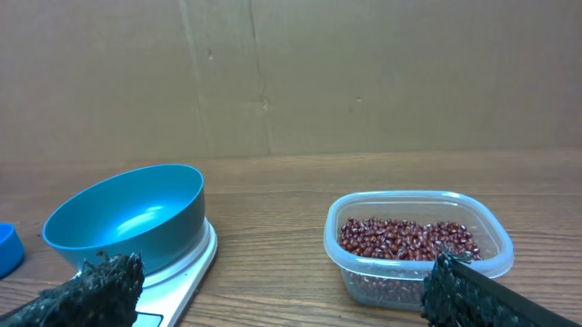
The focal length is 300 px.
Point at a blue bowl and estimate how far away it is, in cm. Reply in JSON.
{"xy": [136, 213], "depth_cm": 40.2}
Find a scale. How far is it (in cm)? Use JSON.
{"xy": [173, 282], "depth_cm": 31.7}
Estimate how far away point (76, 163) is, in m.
0.775
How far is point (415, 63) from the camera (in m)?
0.532
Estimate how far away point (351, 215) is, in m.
0.337
